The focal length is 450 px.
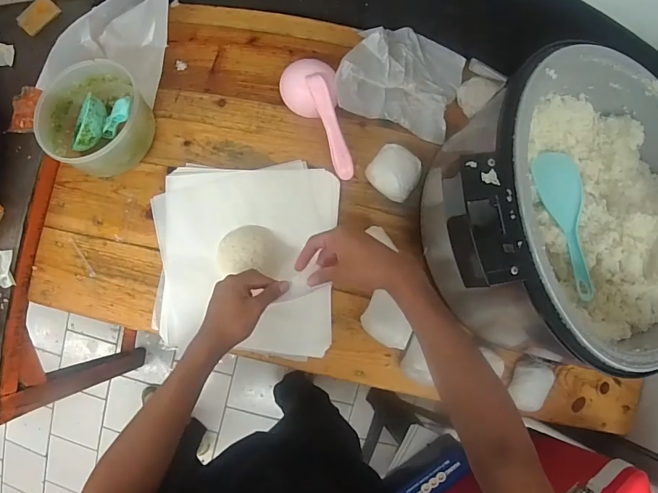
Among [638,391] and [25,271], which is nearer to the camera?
[25,271]

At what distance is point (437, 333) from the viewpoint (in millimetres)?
459

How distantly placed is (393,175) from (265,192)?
199mm

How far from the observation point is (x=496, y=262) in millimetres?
386

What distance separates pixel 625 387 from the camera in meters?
0.72

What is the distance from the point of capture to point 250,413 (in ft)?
4.48

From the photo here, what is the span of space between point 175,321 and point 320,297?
0.851 feet

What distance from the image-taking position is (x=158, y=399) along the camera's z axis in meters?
0.40

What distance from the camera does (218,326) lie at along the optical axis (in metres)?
0.49

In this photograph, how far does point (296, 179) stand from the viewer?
69.8 cm

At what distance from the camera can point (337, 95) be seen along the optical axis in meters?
0.69

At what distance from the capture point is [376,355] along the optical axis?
2.250 feet

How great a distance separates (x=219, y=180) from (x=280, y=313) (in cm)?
24.3

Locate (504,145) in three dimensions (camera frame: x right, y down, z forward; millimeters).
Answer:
(172, -99, 399)

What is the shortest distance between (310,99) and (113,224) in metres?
0.37

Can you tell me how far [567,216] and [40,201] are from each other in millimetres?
781

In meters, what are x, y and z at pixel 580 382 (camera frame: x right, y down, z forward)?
(0.482, 0.227, 0.708)

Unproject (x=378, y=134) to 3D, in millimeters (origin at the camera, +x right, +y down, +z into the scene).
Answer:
(84, -182, 707)

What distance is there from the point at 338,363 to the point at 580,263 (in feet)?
1.31
